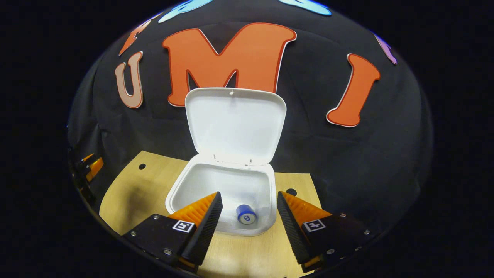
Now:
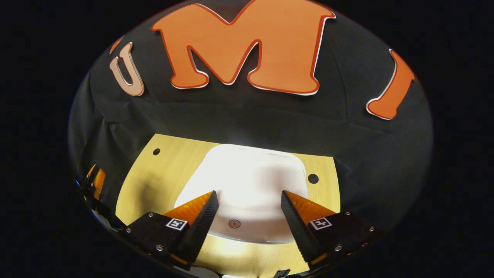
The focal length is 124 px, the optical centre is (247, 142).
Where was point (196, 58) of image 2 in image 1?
[191, 81]
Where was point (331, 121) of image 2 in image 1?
[297, 135]
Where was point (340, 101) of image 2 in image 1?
[301, 116]
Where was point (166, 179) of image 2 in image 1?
[149, 191]
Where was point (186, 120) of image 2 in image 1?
[174, 137]
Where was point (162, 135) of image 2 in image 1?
[148, 153]
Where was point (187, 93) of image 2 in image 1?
[179, 111]
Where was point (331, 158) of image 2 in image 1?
[307, 175]
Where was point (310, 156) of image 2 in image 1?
[286, 174]
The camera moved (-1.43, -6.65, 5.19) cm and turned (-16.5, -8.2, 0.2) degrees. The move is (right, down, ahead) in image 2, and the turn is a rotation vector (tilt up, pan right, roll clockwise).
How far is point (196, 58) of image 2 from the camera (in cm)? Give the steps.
Same point in image 1: (191, 81)
Lens distortion: too large to triangulate
Depth by eye ≈ 17.8 cm
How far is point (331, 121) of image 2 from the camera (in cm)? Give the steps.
Same point in image 1: (297, 135)
Lens distortion: too large to triangulate
Depth by eye ≈ 28.5 cm
